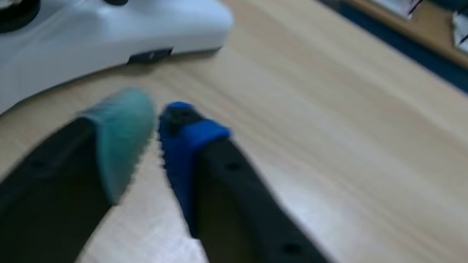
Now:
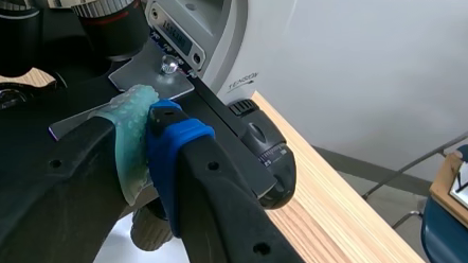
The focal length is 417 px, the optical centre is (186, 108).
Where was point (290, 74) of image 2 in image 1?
out of view
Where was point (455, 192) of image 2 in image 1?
out of view
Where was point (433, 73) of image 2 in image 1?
out of view
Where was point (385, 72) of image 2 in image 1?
out of view
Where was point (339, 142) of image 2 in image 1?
out of view
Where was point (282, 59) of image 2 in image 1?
out of view
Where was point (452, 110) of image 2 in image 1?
out of view
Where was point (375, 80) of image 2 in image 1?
out of view
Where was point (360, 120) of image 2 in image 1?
out of view
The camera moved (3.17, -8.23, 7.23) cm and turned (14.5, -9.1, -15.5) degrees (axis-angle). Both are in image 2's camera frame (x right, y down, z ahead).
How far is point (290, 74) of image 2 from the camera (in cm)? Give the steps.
Match in image 1: out of view, so can't triangulate
Estimated depth ≈ 123.0 cm
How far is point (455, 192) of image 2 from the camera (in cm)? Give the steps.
Match in image 1: out of view, so can't triangulate
Estimated depth ≈ 94.0 cm
